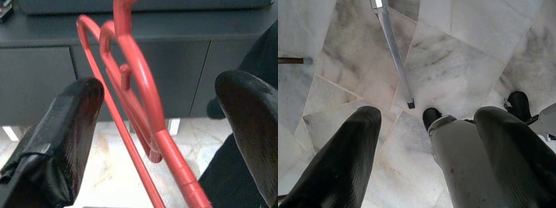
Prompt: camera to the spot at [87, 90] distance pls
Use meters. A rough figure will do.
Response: 0.08 m

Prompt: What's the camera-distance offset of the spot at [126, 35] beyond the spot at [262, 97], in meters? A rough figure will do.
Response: 0.03 m

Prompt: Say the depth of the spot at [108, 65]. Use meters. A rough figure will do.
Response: 0.16 m

